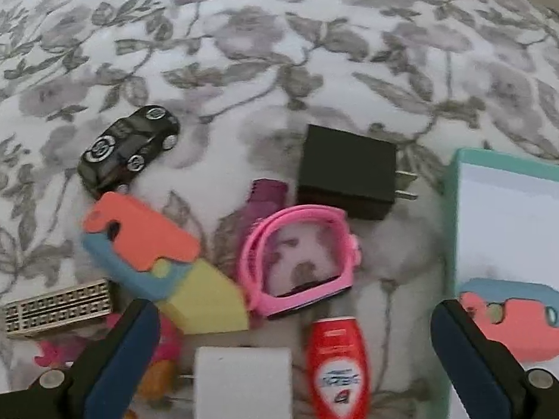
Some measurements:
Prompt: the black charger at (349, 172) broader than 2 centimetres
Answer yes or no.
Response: Yes

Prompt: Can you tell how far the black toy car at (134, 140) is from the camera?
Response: 20.0 centimetres

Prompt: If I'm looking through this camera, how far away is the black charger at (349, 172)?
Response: 18.4 centimetres

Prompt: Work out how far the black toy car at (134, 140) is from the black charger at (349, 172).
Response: 12.5 centimetres

